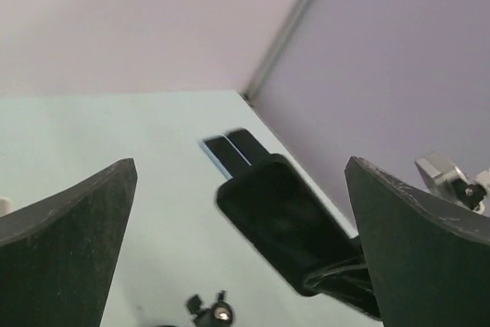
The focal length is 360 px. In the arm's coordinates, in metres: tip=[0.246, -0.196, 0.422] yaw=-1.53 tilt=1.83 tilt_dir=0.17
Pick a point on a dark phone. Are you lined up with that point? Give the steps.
Dark phone: at (267, 201)
Going straight down, the gripper lands: below the picture
Error right in the picture ≈ 0.081 m
Error up in the picture ≈ 0.108 m
Picture right, in the arm's axes = (cos(yaw), sin(yaw)) = (cos(-1.53), sin(-1.53)) = (0.041, -0.999)
Picture up, in the arm's axes = (-sin(yaw), cos(yaw)) = (0.999, 0.041)
Move = error right × picture right + error up × picture up = 0.081 × (0.041, -0.999) + 0.108 × (0.999, 0.041) = (0.111, -0.076) m
Target = tip + move = (0.246, -0.196) + (0.111, -0.076) = (0.357, -0.272) m
Distance to move = √(0.111² + (-0.076)²) = 0.135 m
Lined up (within 0.02 m)? 0.135 ≥ 0.02, so no
